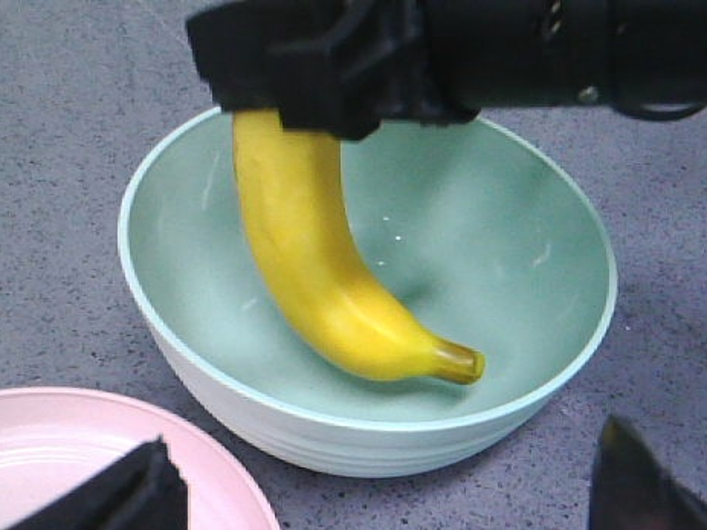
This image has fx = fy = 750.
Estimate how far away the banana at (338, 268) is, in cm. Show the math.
True size ≈ 12.3 cm
Edge pixels: (233, 113), (411, 377)
Apparent size = √((411 − 233)² + (377 − 113)²) = 318 px
Distance from the camera = focal length × true size / apparent size = 750 × 12.3 / 318 = 29.0 cm
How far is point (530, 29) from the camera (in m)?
0.199
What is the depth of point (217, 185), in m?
0.345
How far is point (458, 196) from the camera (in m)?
0.371
